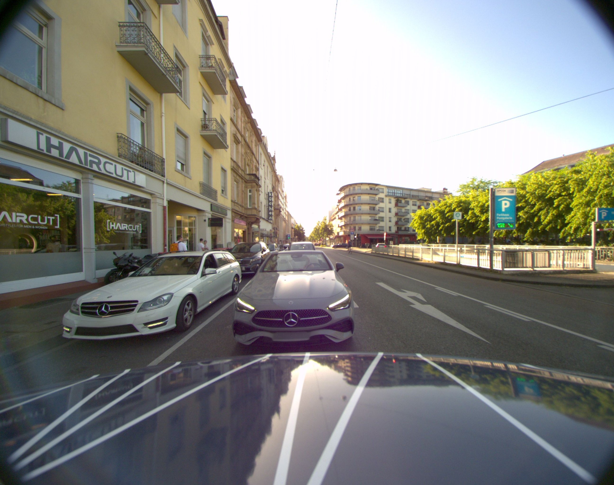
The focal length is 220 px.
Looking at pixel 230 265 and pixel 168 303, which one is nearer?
pixel 168 303

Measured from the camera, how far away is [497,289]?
7.72 m

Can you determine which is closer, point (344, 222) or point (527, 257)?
point (527, 257)

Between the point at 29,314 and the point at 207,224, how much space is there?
10.2 meters

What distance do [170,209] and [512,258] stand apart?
59.6 ft

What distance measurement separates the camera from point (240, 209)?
71.3ft

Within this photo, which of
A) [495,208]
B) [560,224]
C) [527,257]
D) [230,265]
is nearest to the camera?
[230,265]

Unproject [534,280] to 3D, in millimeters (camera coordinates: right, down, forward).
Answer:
(8845, 1416, 8448)

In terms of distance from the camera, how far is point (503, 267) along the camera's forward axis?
9.49m

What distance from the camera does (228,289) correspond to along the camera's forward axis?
6162mm

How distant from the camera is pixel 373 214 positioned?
62.1 m

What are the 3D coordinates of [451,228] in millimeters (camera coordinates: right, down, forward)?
(19198, -2198, 28909)

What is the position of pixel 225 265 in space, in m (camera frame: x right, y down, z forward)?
(-2.48, 0.62, 6.50)

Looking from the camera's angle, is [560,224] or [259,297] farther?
[560,224]

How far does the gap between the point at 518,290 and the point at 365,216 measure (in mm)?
55008

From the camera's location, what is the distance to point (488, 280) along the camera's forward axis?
9.19m

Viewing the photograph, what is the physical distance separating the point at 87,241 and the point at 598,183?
26162 mm

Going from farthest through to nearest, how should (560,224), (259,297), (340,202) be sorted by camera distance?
(340,202), (560,224), (259,297)

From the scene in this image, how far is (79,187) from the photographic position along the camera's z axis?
6.56 metres

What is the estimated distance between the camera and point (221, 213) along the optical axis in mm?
16804

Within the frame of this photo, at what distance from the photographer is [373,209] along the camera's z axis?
205 ft

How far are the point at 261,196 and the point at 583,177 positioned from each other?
1231 inches

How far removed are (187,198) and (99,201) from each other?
5058 millimetres
